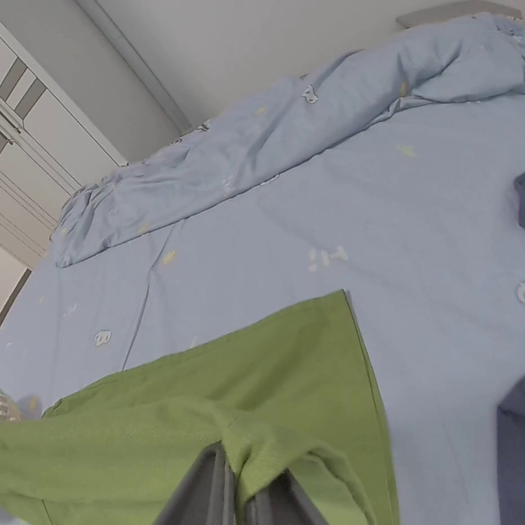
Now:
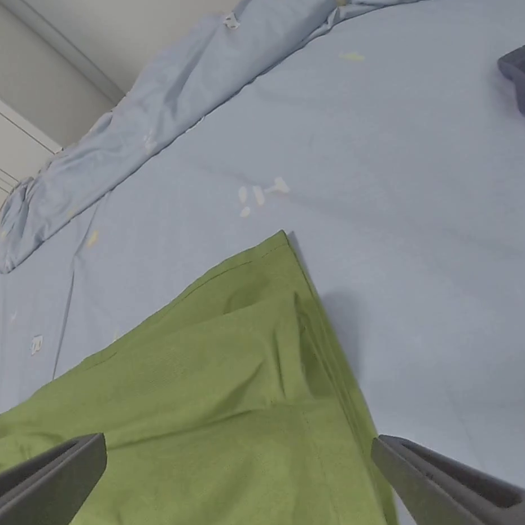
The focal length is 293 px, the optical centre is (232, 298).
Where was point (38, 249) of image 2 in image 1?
[103, 253]
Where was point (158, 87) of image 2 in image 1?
[240, 139]
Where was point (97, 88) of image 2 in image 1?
[163, 109]
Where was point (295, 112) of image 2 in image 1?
[357, 194]
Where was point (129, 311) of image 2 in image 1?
[208, 326]
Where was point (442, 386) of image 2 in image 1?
[433, 403]
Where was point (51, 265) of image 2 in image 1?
[120, 271]
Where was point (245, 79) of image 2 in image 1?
[317, 150]
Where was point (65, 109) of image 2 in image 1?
[134, 126]
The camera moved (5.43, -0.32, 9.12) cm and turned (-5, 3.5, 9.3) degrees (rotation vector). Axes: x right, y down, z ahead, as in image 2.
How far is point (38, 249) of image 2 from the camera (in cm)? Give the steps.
Match in image 1: (103, 253)
Lens distortion: too large to triangulate
Estimated depth ≈ 62.7 cm
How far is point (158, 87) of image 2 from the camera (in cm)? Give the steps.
Match in image 1: (240, 139)
Lens distortion: too large to triangulate
Estimated depth ≈ 43.3 cm
